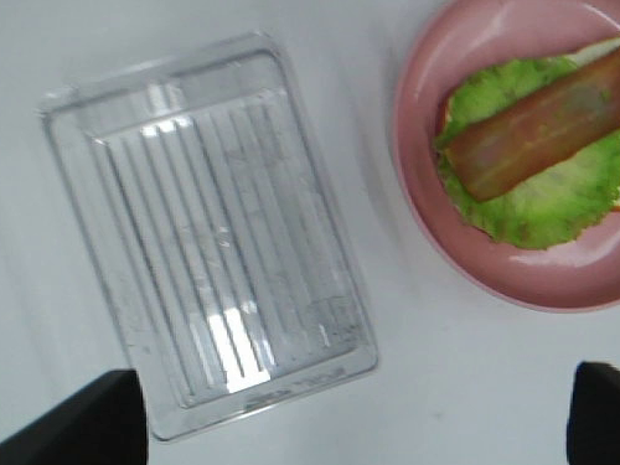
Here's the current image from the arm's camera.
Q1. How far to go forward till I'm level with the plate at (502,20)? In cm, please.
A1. 31 centimetres along the approach axis.

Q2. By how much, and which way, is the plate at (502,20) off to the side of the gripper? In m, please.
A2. Best guess: 0.10 metres right.

